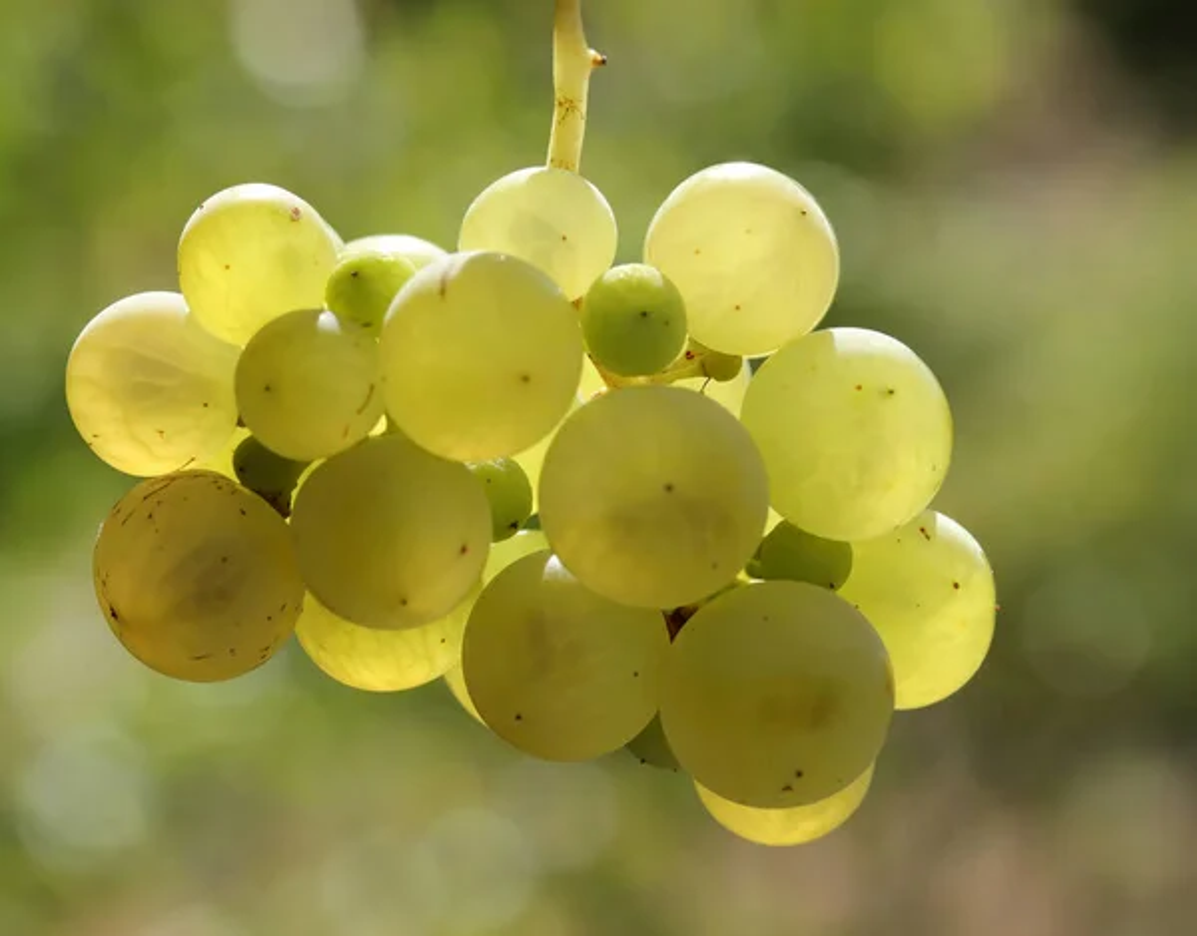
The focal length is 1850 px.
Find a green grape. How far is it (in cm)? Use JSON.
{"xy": [777, 695], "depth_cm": 12.6}
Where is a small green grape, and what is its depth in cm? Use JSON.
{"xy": [635, 320], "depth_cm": 13.0}
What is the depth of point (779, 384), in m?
0.138
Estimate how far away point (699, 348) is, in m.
0.143
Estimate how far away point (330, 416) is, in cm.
13.0
